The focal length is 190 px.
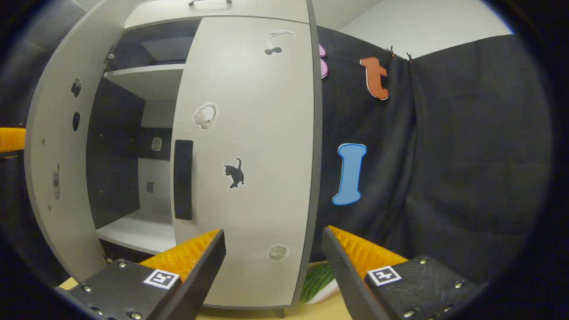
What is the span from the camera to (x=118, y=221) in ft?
1.349

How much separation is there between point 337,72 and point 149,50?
2.511 ft

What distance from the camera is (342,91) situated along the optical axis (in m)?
0.755

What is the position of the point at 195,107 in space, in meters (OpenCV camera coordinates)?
(-0.149, -0.101, 0.283)

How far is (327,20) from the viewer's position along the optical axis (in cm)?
148.7

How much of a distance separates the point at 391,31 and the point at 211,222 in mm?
1745

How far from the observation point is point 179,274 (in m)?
0.075

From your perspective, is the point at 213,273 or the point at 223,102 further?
the point at 223,102

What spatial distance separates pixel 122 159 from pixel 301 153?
1.720ft

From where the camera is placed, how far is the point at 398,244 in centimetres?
88.1

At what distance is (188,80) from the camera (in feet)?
0.906

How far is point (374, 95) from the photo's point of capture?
79.0 cm

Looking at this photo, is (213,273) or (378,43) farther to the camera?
(378,43)

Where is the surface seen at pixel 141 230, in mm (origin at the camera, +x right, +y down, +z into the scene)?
(-407, 240, 396)

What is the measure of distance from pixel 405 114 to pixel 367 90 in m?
0.272

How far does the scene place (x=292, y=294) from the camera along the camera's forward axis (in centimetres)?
36.1

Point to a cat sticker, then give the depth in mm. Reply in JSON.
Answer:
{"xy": [233, 173], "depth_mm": 305}

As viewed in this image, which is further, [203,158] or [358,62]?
[358,62]

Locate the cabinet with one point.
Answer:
[214, 3]

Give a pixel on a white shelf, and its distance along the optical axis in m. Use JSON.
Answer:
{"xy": [144, 231], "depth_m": 0.396}
